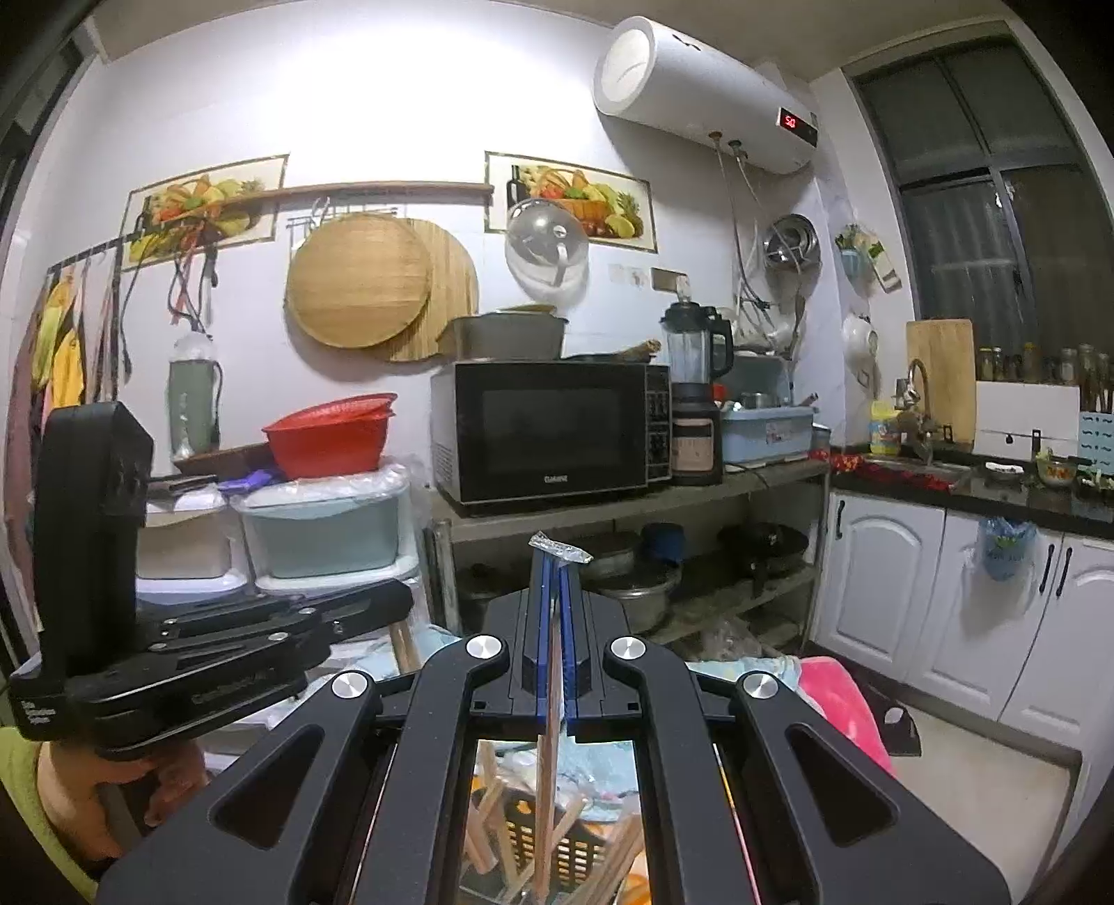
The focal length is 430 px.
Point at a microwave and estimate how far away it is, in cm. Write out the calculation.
Pixel: (516, 429)
Edge pixels: (550, 361), (551, 497)
Span in the image = √((551 - 550)² + (497 - 361)²) = 136 px
Actual span ≈ 25.8 cm
Distance = focal length · actual span / span in the image = 430 · 25.8 / 136 = 81.6 cm
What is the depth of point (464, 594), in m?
1.016
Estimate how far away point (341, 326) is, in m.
0.926
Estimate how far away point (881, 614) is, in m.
0.987
